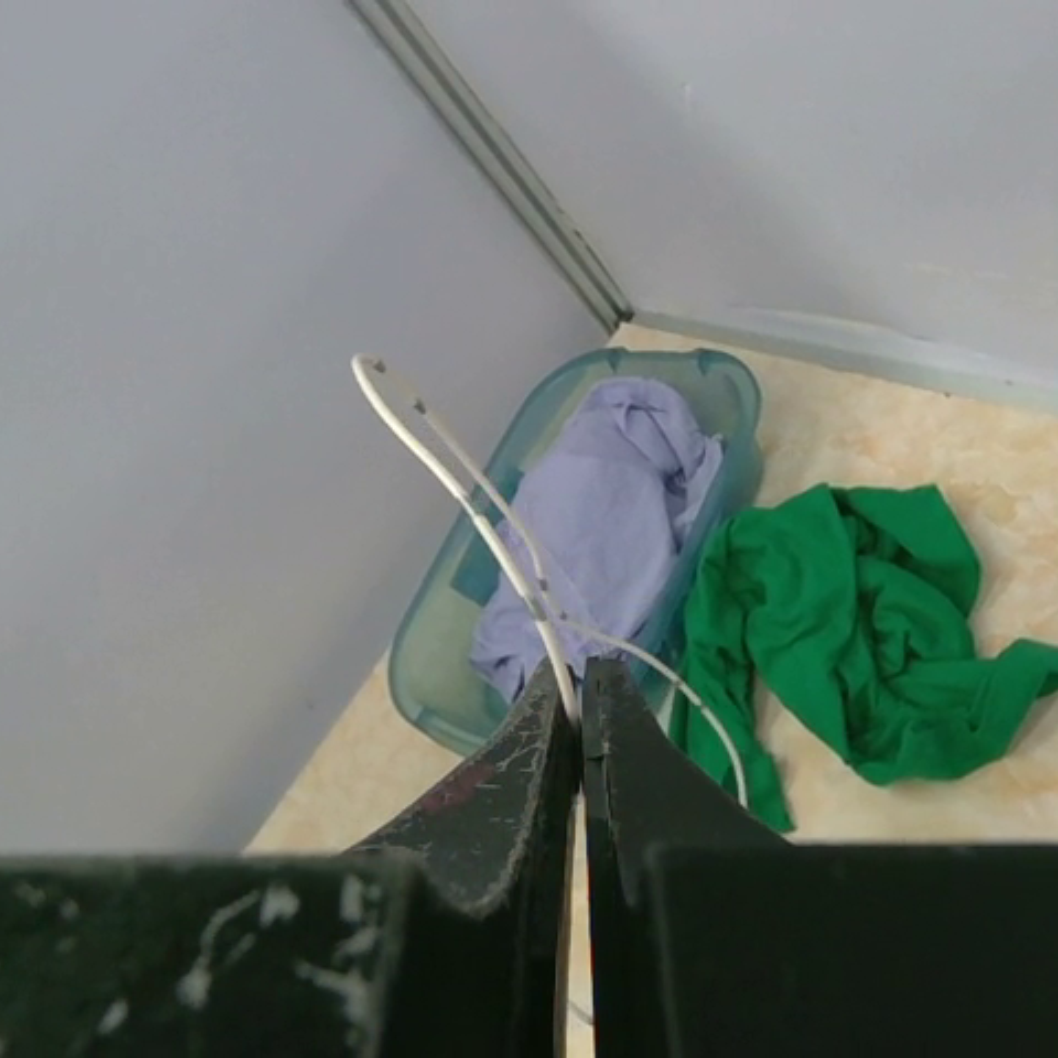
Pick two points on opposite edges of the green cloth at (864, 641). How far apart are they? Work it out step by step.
Real size ≈ 20.9 cm
Edge pixels: (791, 499), (934, 777)
Size in the image = √((934 − 791)² + (777 − 499)²) = 313 px
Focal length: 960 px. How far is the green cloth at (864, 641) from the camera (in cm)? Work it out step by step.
Distance = focal length × real size ÷ size in the image = 960 × 20.9 ÷ 313 = 64.1 cm
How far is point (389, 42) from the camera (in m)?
0.79
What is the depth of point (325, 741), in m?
0.91
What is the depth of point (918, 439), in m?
0.73
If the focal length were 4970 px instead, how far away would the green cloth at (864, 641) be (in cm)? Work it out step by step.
Distance = focal length × real size ÷ size in the image = 4970 × 20.9 ÷ 313 = 331.9 cm
